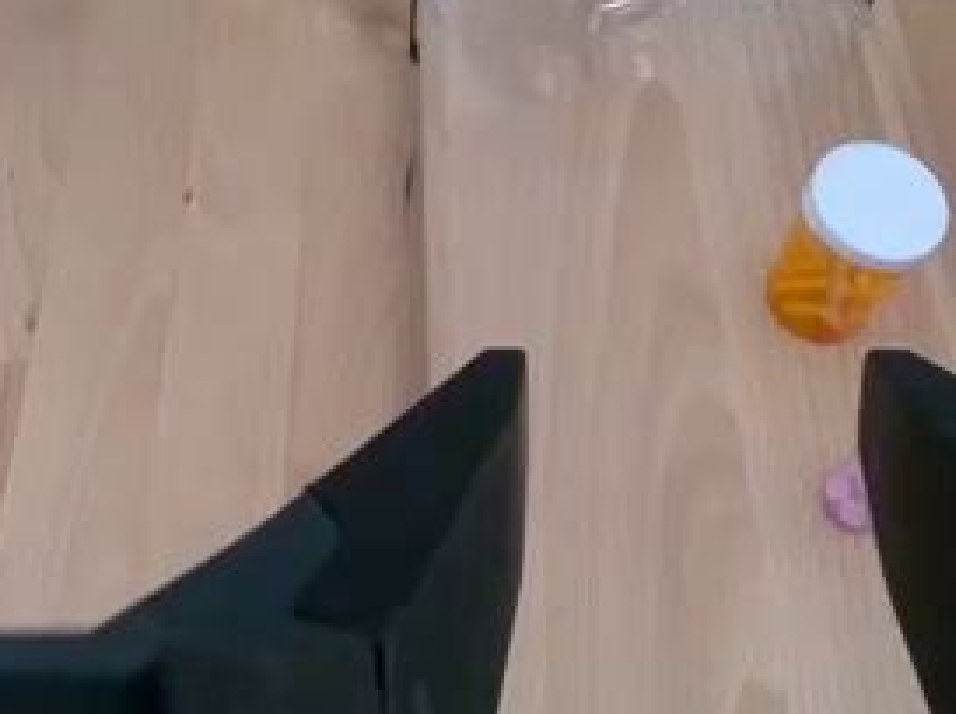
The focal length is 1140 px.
Which way should I slide the picture under the crop box to centre the white cap at [873, 204], right or left?
(A) right
(B) left
(B) left
If you had to point to where the white cap at [873, 204] is, would you point left or right of centre?
(A) right
(B) left
(A) right
